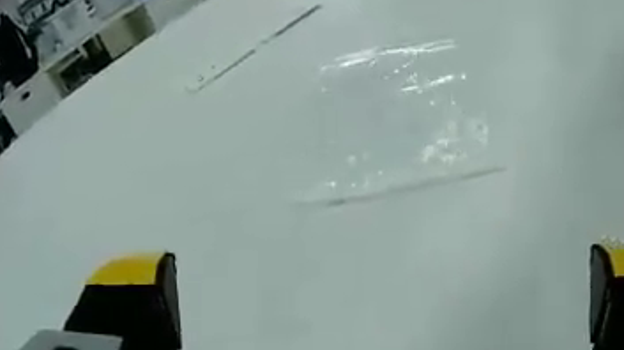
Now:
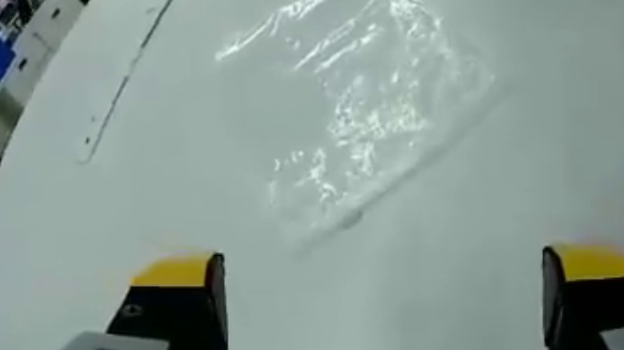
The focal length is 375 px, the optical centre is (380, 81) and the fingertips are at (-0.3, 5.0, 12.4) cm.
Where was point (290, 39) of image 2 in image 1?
[381, 73]
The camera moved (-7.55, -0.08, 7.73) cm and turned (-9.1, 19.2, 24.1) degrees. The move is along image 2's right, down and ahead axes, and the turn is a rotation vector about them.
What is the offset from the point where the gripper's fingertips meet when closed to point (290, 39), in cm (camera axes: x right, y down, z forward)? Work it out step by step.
Same point in image 1: (381, 73)
Lens distortion: small
Without the rotation = (381, 73) rotated by (9.1, -19.2, -24.1) degrees = (236, 40)
Disparity in x = 236 - 290 = -54 px
Pixels from centre = 236 - 380 = -144 px
Depth = (focal length · move right - pixels from centre · move ahead) / disparity = (375 · (-7.55) - (-144) · 7.73) / (-54) = (-2831.25 - (-1113.12)) / (-54) = -1718.13 / (-54) = 31.8 cm
Right of the camera = (x - centre x) · depth / focal length = (290 - 380) · 31.8 / 375 = -7.6 cm
Down from the camera = (y - centre y) · depth / focal length = (39 - 81) · 31.8 / 375 = -3.6 cm
From the fingertips = (right, down, depth) - fingertips = (-7.6, -3.6, 31.8) - (-0.3, 5.0, 12.4) = (-7.3, -8.6, 19.4) cm
Between the fingers? no
